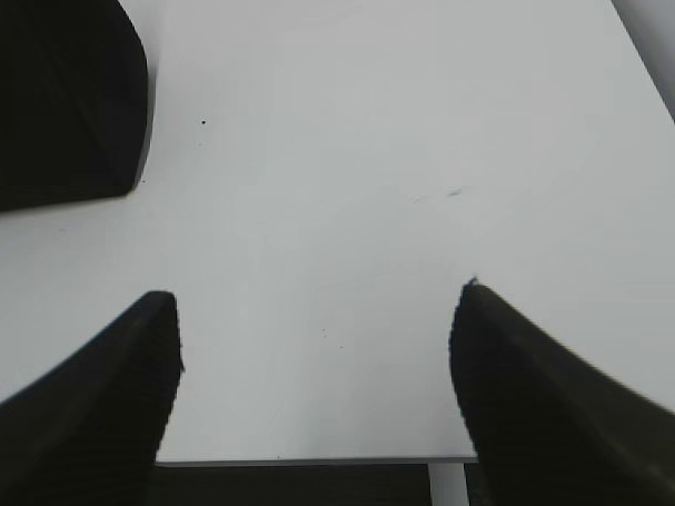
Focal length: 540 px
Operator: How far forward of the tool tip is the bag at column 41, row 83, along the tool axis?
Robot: 0.258 meters in the pointing direction.
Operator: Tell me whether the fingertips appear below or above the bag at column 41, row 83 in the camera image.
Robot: In the camera image, the fingertips are below the bag at column 41, row 83.
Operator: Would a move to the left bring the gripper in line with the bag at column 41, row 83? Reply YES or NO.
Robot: YES
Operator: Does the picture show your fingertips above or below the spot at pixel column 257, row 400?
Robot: The fingertips appear above the spot at pixel column 257, row 400 in the picture.
